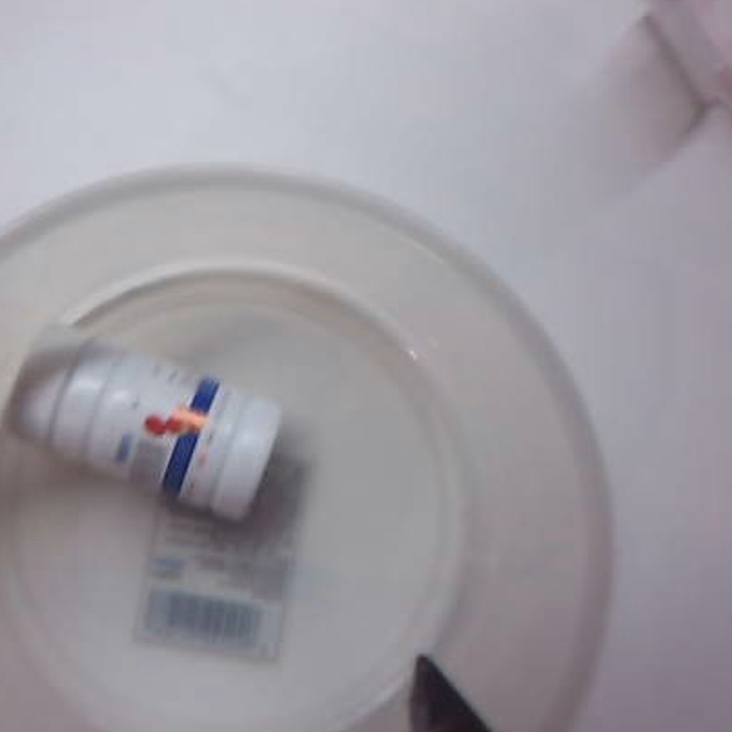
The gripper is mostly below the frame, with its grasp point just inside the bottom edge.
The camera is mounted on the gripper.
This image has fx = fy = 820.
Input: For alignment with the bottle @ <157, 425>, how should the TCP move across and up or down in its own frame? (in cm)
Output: Left: 1.8 cm, then down: 2.7 cm.
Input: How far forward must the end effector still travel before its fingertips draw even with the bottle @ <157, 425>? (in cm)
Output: 9.9 cm.
